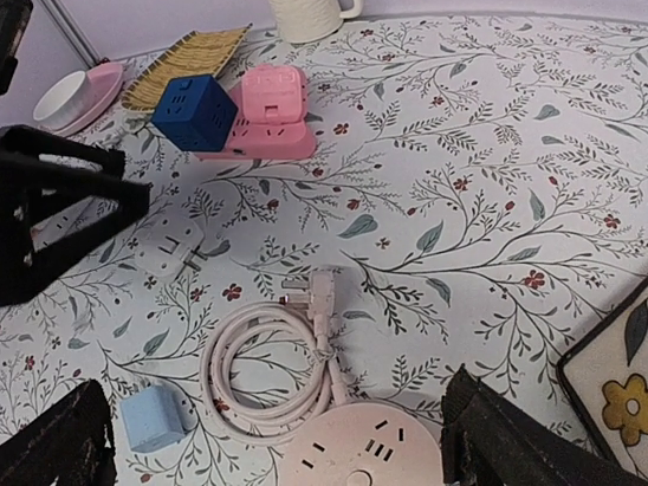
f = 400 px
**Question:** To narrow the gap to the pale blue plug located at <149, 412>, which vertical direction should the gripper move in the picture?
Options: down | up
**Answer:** down

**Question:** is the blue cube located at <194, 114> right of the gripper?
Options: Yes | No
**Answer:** No

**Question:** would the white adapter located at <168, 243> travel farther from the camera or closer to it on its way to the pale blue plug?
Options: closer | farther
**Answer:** closer

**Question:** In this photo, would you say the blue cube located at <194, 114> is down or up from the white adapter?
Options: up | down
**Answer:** up

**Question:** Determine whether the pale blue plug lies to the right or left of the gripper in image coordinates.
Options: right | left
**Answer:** left

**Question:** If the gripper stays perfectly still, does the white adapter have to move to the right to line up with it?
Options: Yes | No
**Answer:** Yes

